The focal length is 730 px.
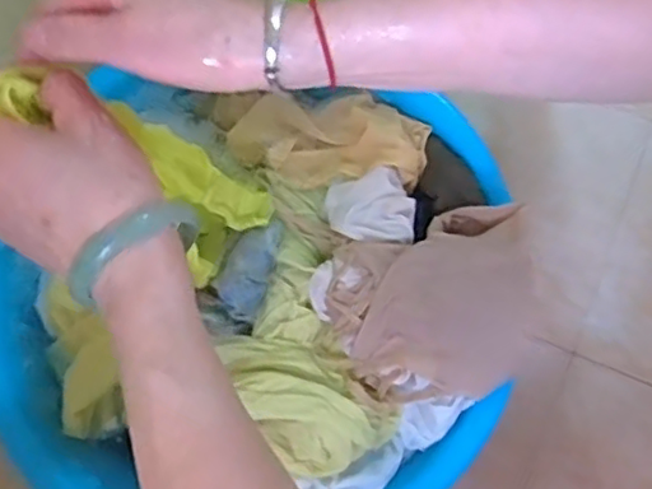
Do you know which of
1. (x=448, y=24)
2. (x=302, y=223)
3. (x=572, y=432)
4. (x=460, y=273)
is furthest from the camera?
(x=572, y=432)

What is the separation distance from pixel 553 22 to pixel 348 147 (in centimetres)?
40.0

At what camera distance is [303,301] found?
677mm

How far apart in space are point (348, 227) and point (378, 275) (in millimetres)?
56

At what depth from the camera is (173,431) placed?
0.285m

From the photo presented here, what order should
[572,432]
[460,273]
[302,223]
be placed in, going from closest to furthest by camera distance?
[460,273]
[302,223]
[572,432]

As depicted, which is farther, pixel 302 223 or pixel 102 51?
pixel 302 223

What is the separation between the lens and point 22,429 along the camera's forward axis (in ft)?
2.135

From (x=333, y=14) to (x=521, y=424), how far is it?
1.950 ft

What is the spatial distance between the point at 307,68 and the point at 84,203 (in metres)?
0.114

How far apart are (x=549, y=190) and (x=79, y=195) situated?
63.2cm

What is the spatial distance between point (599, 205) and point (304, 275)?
0.382 meters

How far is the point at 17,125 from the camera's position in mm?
339

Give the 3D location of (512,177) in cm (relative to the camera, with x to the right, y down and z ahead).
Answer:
(21.6, -7.7, 84.2)

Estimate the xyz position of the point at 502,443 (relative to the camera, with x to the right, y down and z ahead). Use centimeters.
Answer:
(19.3, 21.8, 79.8)

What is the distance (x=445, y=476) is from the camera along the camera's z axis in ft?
2.040

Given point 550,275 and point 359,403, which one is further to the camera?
point 550,275

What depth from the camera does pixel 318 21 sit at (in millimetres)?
321

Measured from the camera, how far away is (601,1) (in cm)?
30.4

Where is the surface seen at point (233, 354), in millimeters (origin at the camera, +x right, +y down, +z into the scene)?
(-84, 101, 676)

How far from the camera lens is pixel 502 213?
0.639 meters

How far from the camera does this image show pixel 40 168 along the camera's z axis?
323mm
